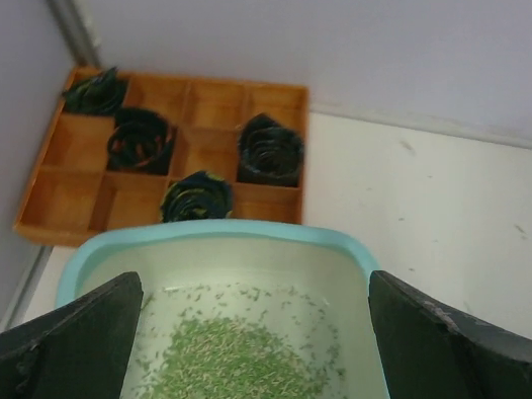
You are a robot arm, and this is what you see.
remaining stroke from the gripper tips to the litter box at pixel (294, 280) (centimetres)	18
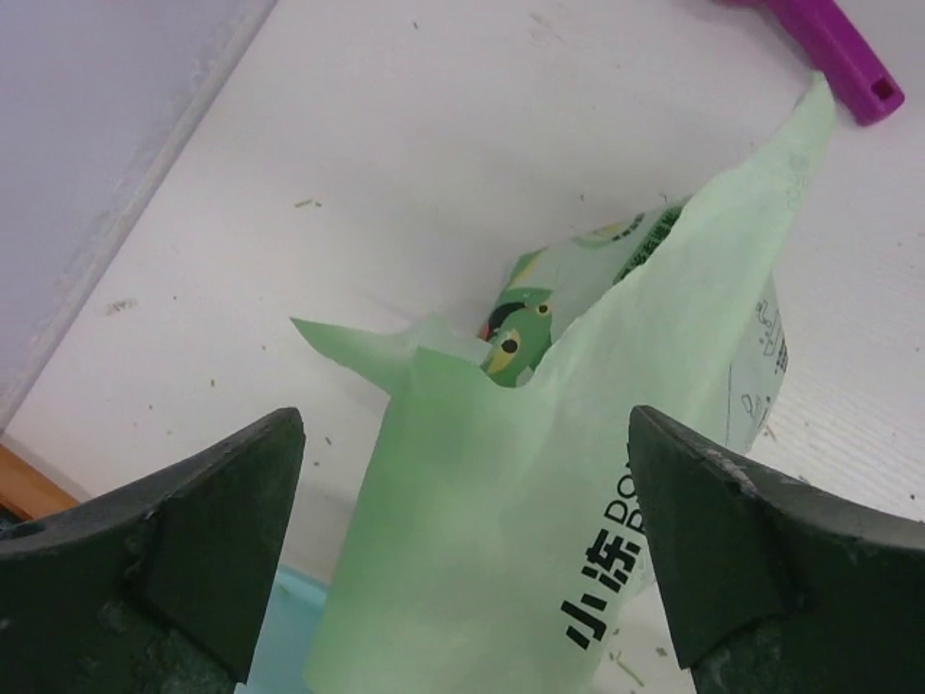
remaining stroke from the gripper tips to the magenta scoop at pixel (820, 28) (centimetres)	30
